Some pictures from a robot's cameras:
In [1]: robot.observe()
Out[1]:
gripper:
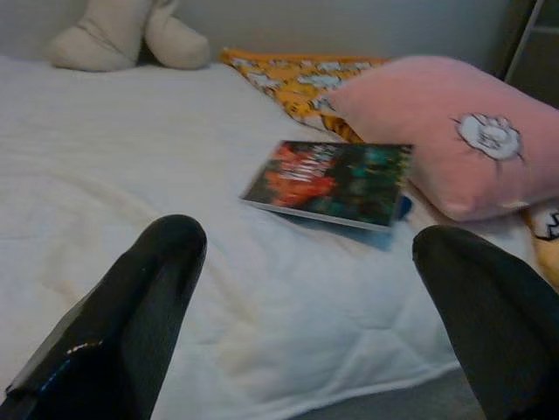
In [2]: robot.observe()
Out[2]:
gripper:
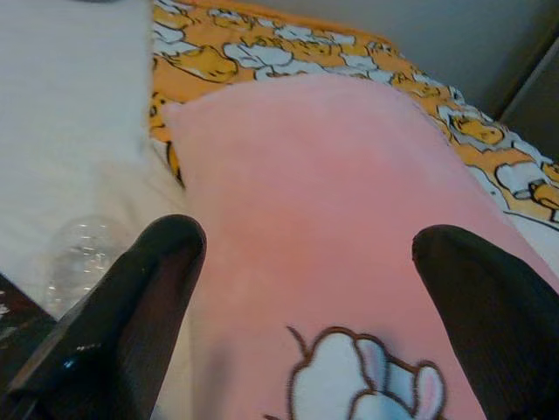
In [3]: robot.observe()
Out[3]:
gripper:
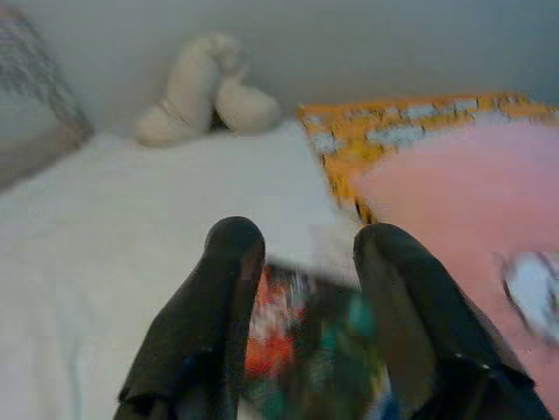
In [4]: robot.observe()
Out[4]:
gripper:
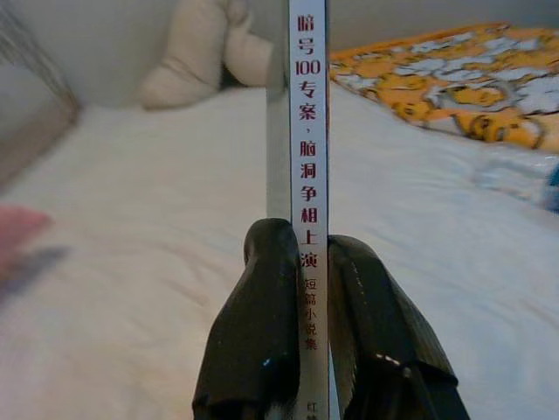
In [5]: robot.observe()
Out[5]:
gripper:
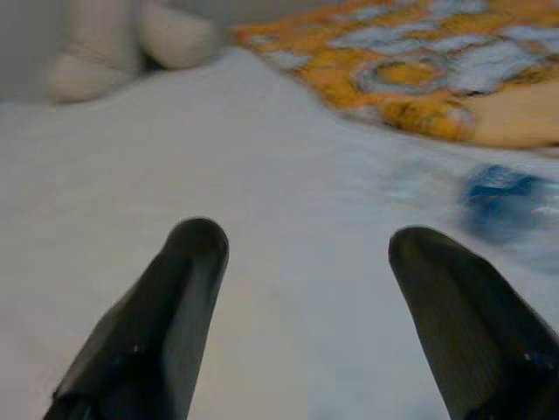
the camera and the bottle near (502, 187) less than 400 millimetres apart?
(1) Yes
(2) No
1
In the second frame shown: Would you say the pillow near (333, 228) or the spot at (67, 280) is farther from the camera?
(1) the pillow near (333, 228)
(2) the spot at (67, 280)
2
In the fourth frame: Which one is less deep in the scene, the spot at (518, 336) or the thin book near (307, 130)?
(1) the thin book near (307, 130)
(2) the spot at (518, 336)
1
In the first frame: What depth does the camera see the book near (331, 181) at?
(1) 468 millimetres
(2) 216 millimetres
1
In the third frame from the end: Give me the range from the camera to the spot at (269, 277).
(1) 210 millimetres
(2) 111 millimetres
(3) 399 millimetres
3
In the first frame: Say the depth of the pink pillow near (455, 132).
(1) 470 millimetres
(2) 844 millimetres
1
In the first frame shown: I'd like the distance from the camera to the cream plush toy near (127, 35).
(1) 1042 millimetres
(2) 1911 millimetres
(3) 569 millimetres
1
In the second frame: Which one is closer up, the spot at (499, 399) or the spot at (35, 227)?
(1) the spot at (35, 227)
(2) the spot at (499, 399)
2
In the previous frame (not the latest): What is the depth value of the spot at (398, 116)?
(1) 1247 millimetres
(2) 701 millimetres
2
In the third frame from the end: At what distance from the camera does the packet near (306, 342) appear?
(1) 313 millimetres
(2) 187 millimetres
1
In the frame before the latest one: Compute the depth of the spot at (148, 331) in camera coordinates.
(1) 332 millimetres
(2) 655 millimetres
1
